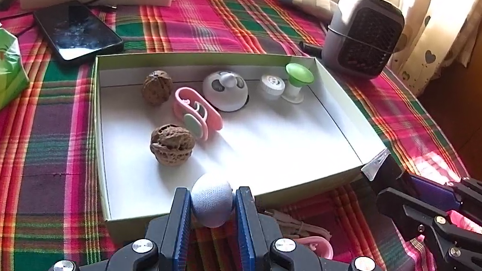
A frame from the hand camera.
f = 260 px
In the image, to move the white round gadget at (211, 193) to the pink clip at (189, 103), is the direction down or up?
A) down
B) up
Answer: B)
Is the white round gadget under 7 mm wide?
A) Yes
B) No
Answer: B)
With the pink clip as the destination, does the white round gadget travel closer to the camera or farther from the camera?
A) farther
B) closer
Answer: A)
To bring the pink clip to the phone, is the motion to the right or to the left in the image?
A) right
B) left
Answer: B)
